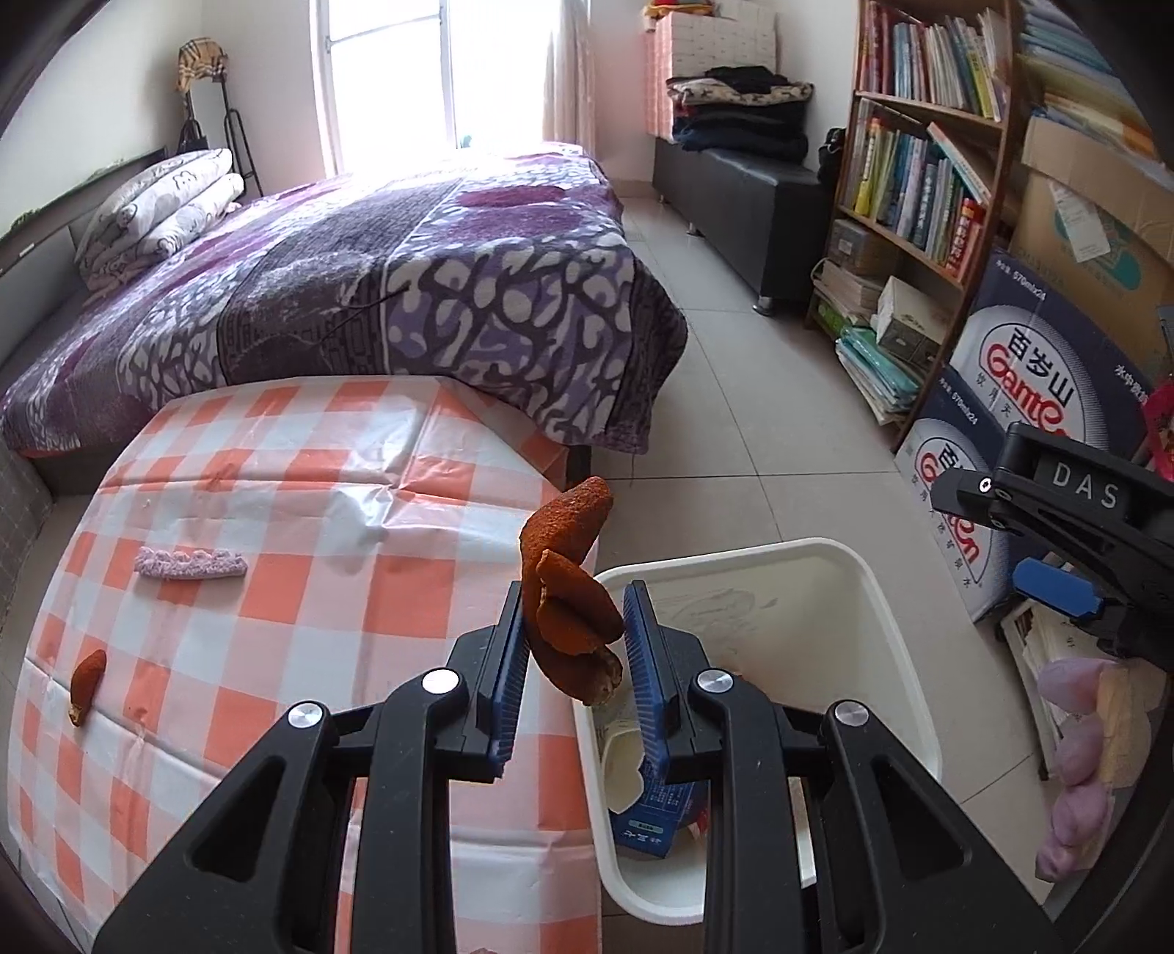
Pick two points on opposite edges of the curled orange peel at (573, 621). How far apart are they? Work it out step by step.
Physical size ~ 5.7 cm
Endpoints: (562, 493), (580, 700)
Apparent size = sqrt((580 - 562)**2 + (700 - 493)**2) = 208 px
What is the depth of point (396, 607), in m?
0.264
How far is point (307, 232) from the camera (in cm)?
56.9
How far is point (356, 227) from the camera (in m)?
0.549
